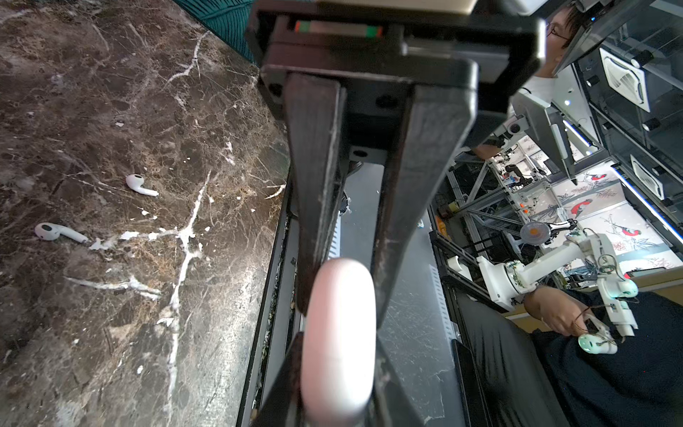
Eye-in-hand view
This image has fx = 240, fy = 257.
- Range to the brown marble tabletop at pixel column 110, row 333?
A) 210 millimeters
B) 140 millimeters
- A)
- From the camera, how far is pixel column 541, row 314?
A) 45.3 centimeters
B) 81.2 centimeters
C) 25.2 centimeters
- B)
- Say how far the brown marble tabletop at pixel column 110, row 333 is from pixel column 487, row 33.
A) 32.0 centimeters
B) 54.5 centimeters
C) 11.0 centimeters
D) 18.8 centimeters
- A)
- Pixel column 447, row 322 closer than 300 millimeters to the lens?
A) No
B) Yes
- A)
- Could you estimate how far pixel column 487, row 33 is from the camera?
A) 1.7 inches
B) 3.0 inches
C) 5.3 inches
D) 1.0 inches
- B)
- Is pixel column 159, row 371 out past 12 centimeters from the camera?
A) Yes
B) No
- A)
